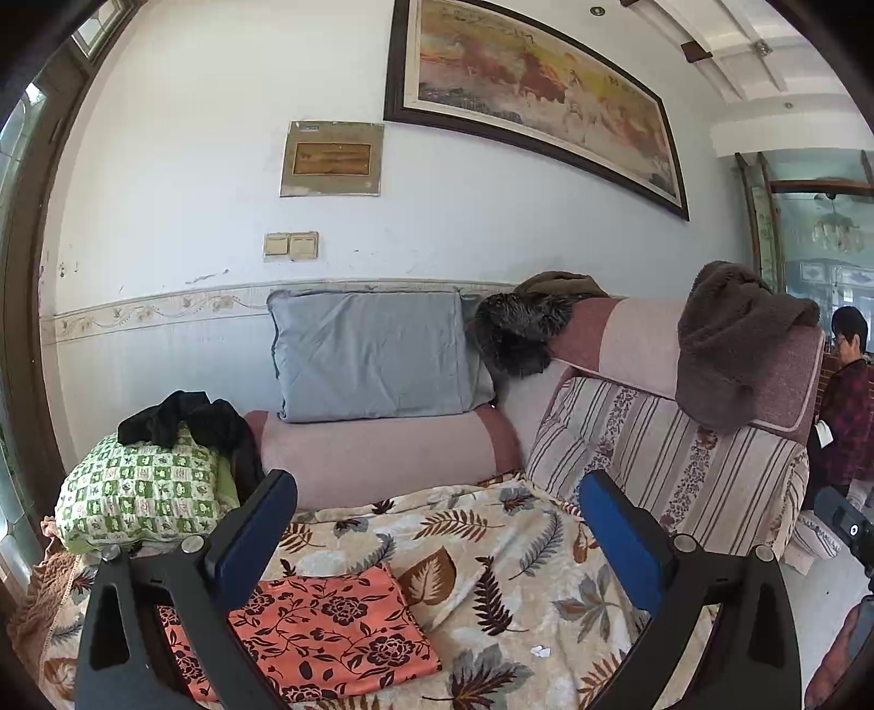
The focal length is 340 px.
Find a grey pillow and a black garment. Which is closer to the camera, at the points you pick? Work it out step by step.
Grey pillow: pixel (350, 353), depth ≈ 91.0 cm
Black garment: pixel (217, 425), depth ≈ 69.6 cm
Depths: 69.6 < 91.0
Answer: black garment
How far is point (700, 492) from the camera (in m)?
0.48
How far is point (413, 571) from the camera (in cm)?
58.8
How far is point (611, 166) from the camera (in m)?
1.26
